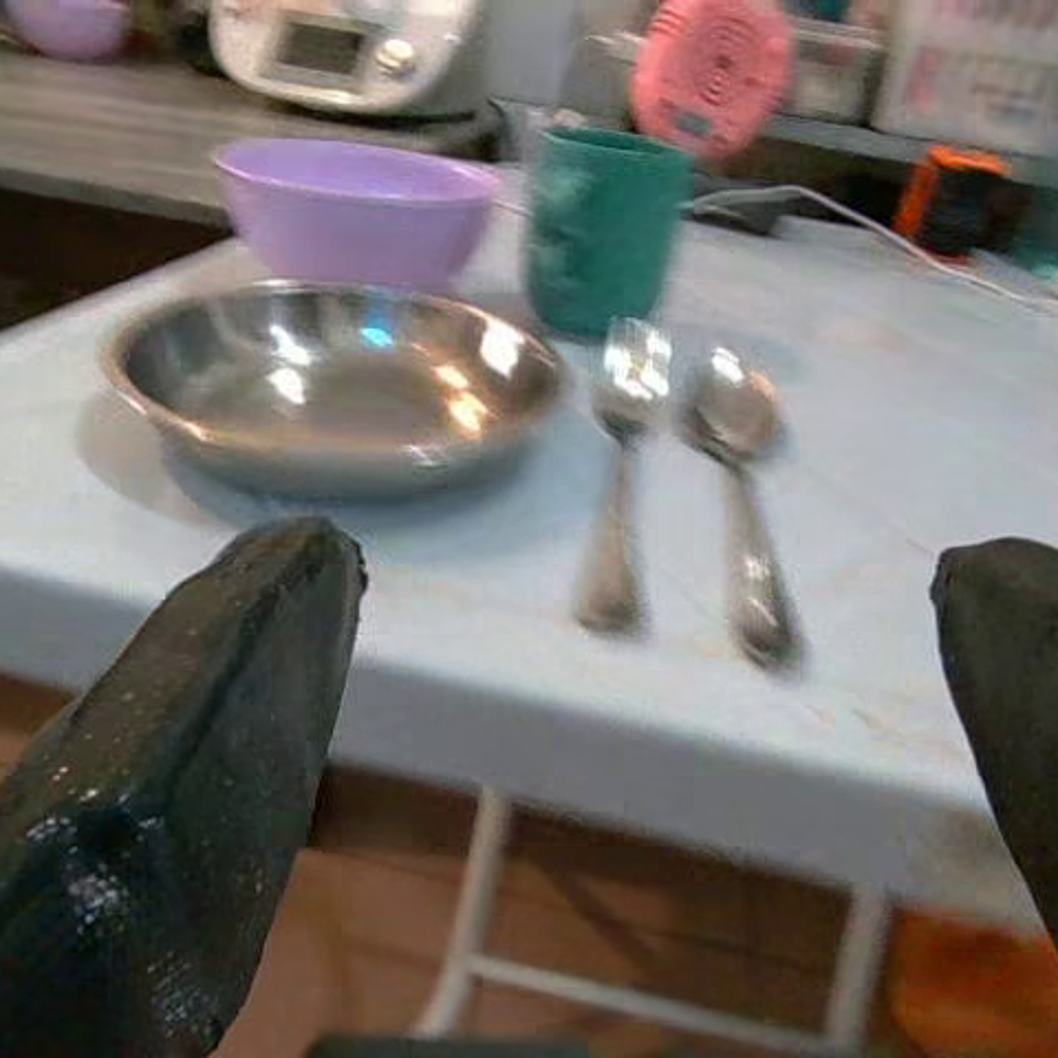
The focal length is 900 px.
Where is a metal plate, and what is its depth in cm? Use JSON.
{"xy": [338, 378], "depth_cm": 35.8}
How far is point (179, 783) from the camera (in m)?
0.061
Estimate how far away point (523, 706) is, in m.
0.227
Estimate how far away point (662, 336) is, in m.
0.490
